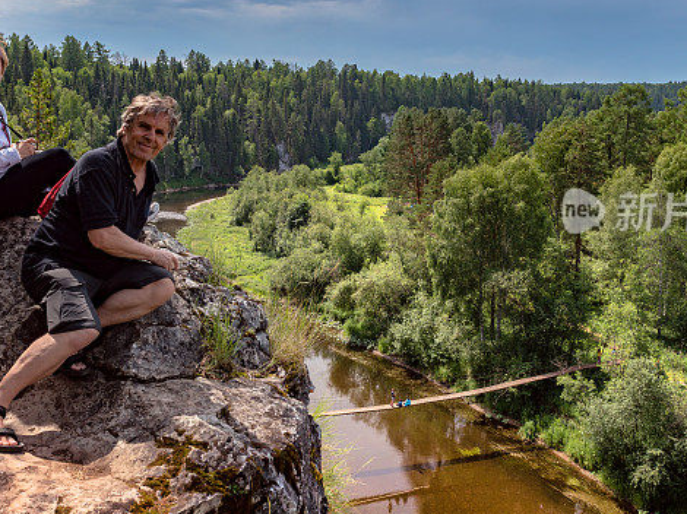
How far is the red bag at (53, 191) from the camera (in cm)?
460.9
